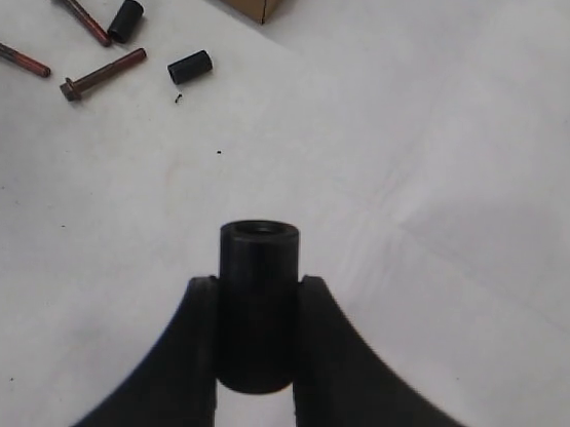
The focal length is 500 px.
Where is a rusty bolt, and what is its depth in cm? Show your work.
Location: (71, 88)
Endpoints: (62, 93), (143, 61)
Size in the image = √((143 − 62)² + (93 − 61)²) = 87 px
Physical size ≈ 6.9 cm
Distance from the camera = focal length × physical size ÷ size in the image = 500 × 6.9 ÷ 87 = 39.7 cm
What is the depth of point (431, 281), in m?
0.387
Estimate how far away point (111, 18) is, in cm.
42.2
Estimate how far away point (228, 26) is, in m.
0.430
